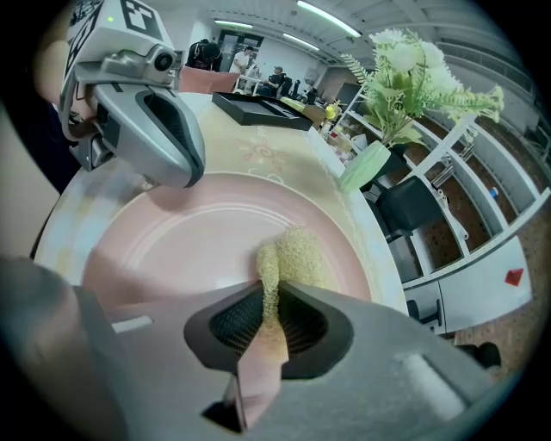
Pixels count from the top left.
### Judging by depth only, is the sponge at (291, 257) nearer to the viewer than the spot at pixel (340, 138)? (Y/N)
Y.

### am i right that the spot at pixel (250, 216) is further from camera than the spot at pixel (275, 335)
(Y/N)
Y.

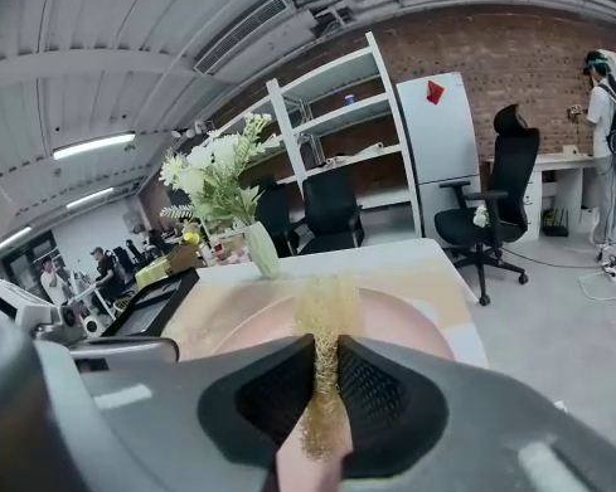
### Judging by depth only, is the spot at pixel (260, 315) nearer to the viewer than the sponge at (330, 303)? (Y/N)
N.

### am i right that the plate at (402, 318) is further from camera than the spot at pixel (481, 122)
(Y/N)
N.

